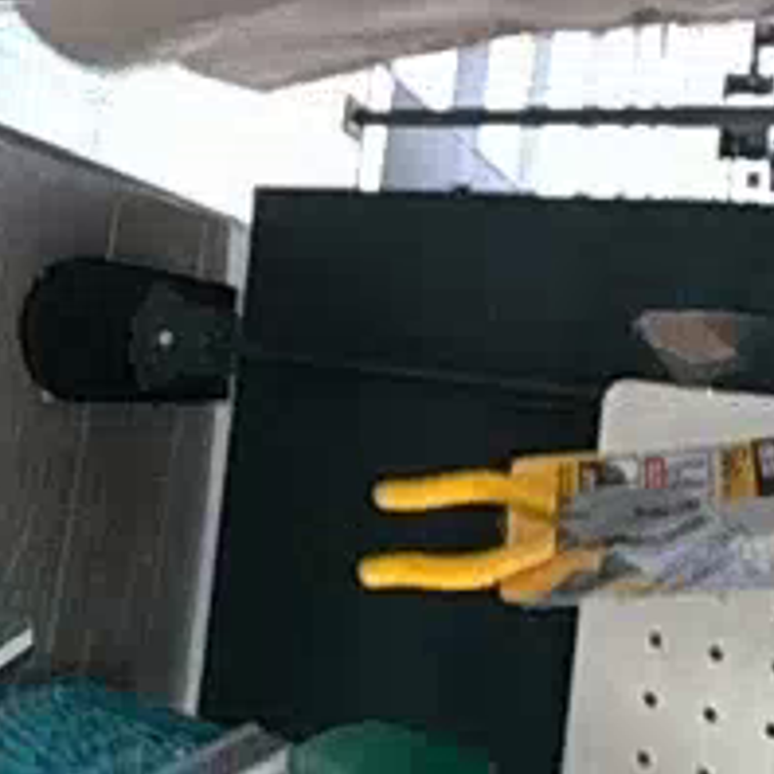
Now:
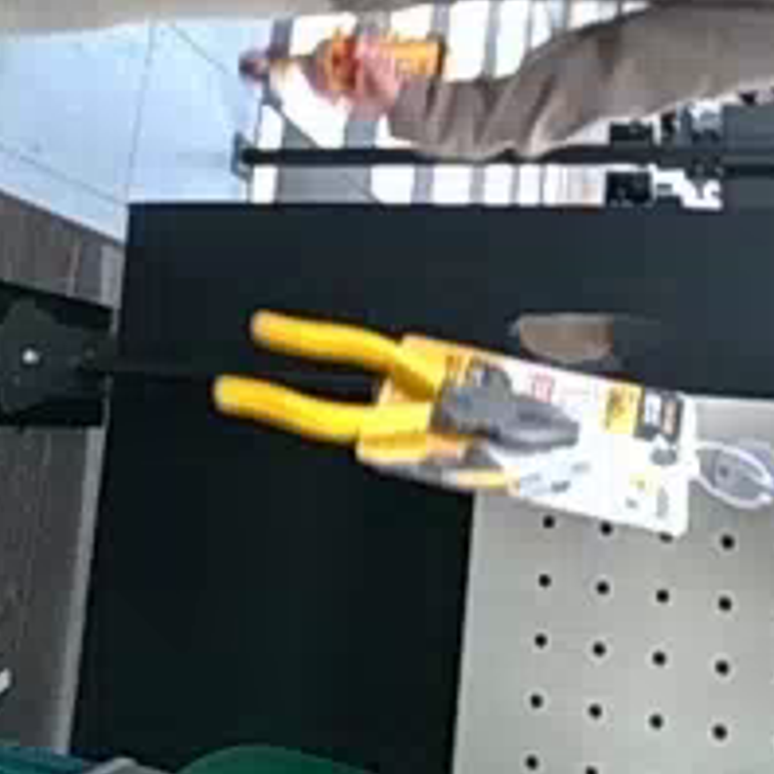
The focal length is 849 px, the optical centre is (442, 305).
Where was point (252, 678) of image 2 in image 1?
[368, 652]
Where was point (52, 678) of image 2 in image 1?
[184, 632]
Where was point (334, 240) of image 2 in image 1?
[454, 229]
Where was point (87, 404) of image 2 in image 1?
[215, 379]
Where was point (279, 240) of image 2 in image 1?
[398, 232]
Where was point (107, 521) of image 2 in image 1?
[233, 494]
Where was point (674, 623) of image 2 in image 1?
out of view
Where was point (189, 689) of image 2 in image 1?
[309, 658]
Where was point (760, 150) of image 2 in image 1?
out of view
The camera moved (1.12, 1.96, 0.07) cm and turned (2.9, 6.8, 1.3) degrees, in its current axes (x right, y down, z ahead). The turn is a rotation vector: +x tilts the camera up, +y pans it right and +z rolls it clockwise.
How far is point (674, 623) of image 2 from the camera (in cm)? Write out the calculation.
Same point in image 1: out of view, so can't triangulate
Depth by eye ≈ 40.6 cm
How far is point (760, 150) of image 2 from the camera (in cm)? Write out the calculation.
Same point in image 1: out of view, so can't triangulate
Depth by eye ≈ 182.8 cm
